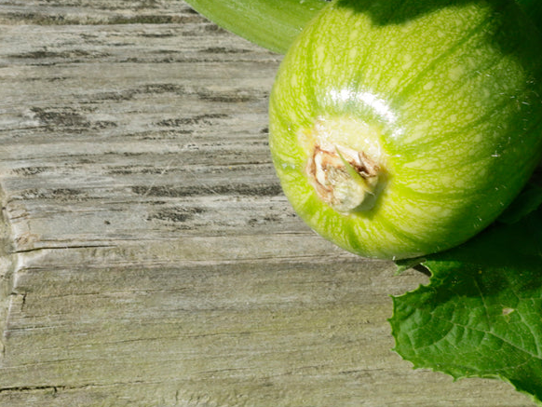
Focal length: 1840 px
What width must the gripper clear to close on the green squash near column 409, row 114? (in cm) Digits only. 6.5
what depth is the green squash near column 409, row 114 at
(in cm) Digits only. 39.1
